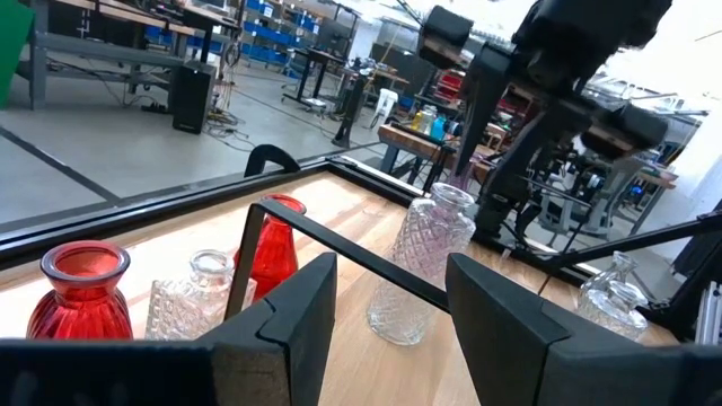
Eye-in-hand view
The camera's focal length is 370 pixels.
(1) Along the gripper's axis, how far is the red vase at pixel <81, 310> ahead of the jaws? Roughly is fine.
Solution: Measured along the approach axis, the fingertips are short of the red vase at pixel <81, 310> by 0.06 m.
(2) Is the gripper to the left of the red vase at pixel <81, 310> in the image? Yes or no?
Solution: No
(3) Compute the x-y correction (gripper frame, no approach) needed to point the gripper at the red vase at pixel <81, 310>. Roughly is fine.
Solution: To center the red vase at pixel <81, 310> on the tool axis, the gripper moves 0.16 m to the left and 0.06 m down.
